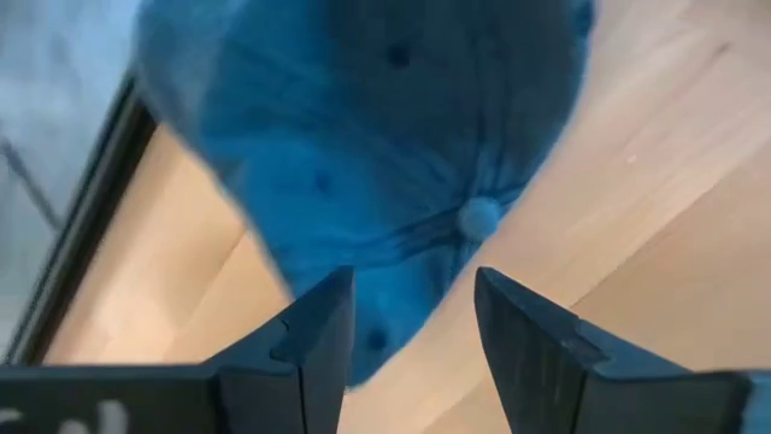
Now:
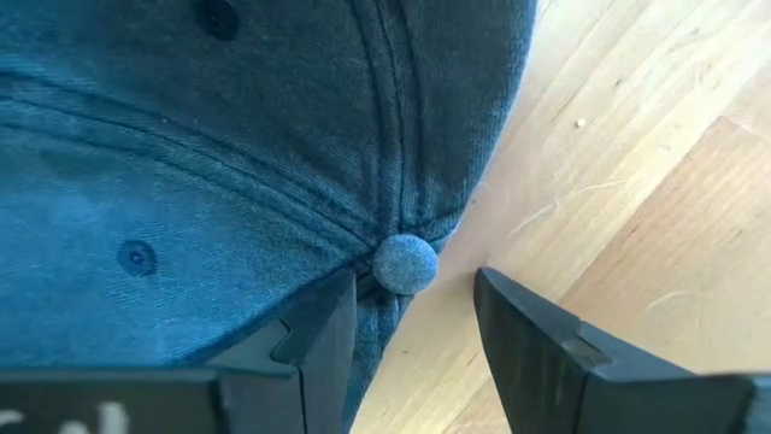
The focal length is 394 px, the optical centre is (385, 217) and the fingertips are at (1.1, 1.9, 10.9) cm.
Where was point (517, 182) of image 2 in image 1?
[575, 196]
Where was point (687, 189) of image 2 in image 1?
[706, 215]
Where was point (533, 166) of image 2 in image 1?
[588, 187]
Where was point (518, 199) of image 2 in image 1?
[573, 206]
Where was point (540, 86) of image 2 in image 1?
[604, 132]
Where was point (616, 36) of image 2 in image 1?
[660, 107]
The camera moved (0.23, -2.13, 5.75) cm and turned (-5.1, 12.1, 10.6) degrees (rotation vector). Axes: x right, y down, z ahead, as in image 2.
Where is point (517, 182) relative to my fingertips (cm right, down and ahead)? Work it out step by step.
Same point in image 1: (575, 196)
Lens distortion: small
Corrected for the turn = (575, 196) rotated by (5.1, -12.1, -10.6) degrees = (473, 138)
Parallax in x = 473 − 517 = -44 px
Pixels from centre = 473 − 385 = 88 px
Depth = (focal length × move right − pixels from centre × move ahead) ÷ parallax = (394 × 0.23 − 88 × 5.75) ÷ (-44) = (90.62 − 506) ÷ (-44) = -415.38 ÷ (-44) = 9.4 cm
Right of the camera = (x − centre x) × depth ÷ focal length = (517 − 385) × 9.4 ÷ 394 = 3.1 cm
Down from the camera = (y − centre y) × depth ÷ focal length = (182 − 217) × 9.4 ÷ 394 = -0.8 cm
From the fingertips = (right, down, depth) − fingertips = (3.1, -0.8, 9.4) − (1.1, 1.9, 10.9) = (2.0, -2.7, -1.5) cm
Would the fingertips close on that exact spot? no
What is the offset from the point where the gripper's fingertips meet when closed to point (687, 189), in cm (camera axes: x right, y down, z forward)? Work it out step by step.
Same point in image 1: (706, 215)
Lens distortion: small
Corrected for the turn = (706, 215) rotated by (5.1, -12.1, -10.6) degrees = (581, 137)
Parallax in x = 581 − 687 = -106 px
Pixels from centre = 581 − 385 = 196 px
Depth = (focal length × move right − pixels from centre × move ahead) ÷ parallax = (394 × 0.23 − 196 × 5.75) ÷ (-106) = (90.62 − 1127) ÷ (-106) = -1036.38 ÷ (-106) = 9.8 cm
Right of the camera = (x − centre x) × depth ÷ focal length = (687 − 385) × 9.8 ÷ 394 = 7.5 cm
Down from the camera = (y − centre y) × depth ÷ focal length = (189 − 217) × 9.8 ÷ 394 = -0.7 cm
From the fingertips = (right, down, depth) − fingertips = (7.5, -0.7, 9.8) − (1.1, 1.9, 10.9) = (6.4, -2.6, -1.1) cm
Would the fingertips close on that exact spot? no
